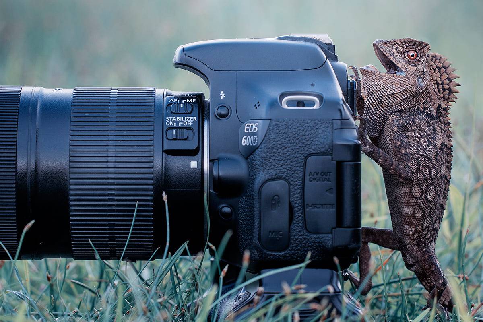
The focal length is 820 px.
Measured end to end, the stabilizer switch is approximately 2.2 cm.
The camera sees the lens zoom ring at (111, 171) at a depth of 33.7 cm.
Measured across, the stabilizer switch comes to 1.4 cm.
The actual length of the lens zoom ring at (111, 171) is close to 7.0 cm.
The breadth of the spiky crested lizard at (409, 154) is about 3.9 cm.
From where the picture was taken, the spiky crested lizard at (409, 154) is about 37.8 cm away.
